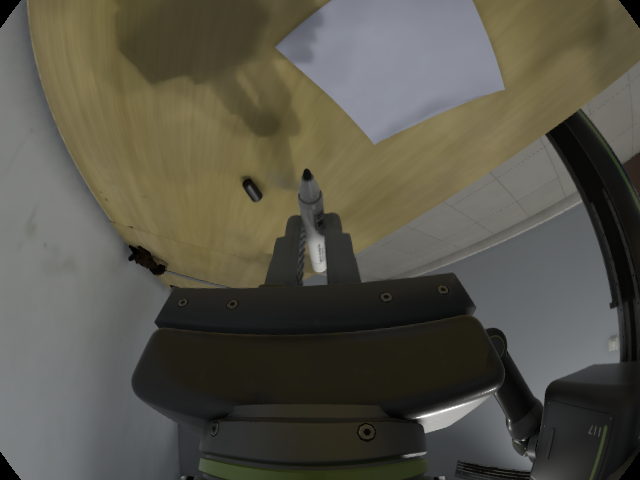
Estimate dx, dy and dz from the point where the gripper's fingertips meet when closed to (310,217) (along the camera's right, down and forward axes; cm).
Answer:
(-0.2, -0.3, -2.9)

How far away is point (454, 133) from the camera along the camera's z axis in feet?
0.51

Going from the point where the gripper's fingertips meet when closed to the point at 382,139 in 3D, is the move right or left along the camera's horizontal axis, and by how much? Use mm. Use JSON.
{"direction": "right", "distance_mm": 54}

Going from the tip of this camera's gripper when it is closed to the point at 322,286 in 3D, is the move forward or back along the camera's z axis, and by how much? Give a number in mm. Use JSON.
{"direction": "back", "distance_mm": 86}

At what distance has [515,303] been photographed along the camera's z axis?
139.9cm

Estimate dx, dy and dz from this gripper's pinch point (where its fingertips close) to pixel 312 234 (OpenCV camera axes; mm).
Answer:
(-1, 6, -10)

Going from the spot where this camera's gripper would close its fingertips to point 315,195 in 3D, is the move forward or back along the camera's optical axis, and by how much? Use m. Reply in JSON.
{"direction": "back", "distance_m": 0.044}

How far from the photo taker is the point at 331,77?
12.5 centimetres

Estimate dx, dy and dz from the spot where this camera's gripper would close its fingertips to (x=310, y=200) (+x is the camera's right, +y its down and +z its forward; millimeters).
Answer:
(-1, -11, -41)

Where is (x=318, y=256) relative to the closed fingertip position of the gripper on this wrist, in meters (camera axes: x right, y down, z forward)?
(0.003, 0.023, 0.026)

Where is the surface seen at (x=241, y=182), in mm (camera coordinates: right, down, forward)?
(-86, -63, 237)

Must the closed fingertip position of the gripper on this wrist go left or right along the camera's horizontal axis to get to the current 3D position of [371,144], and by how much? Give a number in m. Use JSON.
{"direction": "right", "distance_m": 0.047}

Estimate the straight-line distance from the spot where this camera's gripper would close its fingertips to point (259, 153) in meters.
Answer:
0.09

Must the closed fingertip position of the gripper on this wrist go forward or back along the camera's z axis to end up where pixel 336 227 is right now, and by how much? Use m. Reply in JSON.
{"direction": "back", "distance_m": 0.025}

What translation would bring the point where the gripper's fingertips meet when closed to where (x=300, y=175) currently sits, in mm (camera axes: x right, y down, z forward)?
(-16, -55, 60)

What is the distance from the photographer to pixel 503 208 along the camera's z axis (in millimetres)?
1382

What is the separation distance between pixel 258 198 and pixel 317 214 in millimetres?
131

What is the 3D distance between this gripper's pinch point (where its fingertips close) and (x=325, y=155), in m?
0.07
